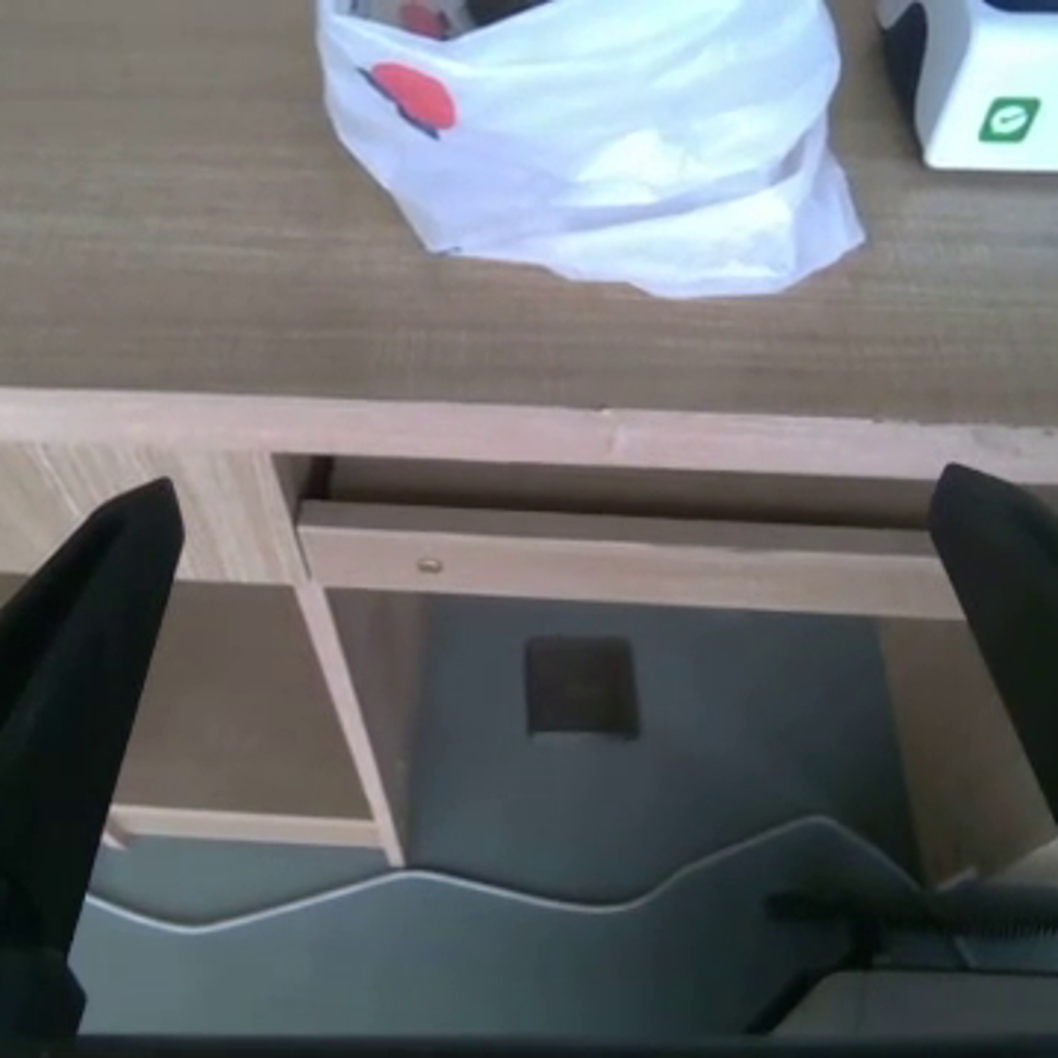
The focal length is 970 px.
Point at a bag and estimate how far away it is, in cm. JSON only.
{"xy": [589, 136], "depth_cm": 25.2}
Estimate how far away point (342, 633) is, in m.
0.49
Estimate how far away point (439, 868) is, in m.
0.82
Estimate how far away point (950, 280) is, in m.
0.31
